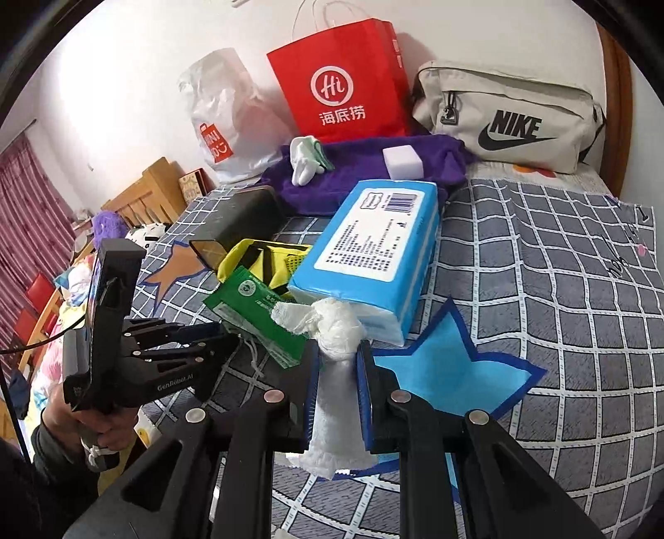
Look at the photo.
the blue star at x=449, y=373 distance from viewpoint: 6.4 inches
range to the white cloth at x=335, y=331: 4.7 inches
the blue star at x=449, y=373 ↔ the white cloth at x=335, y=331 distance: 4.0 inches
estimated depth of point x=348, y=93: 14.6 inches
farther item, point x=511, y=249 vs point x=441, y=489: Point x=511, y=249
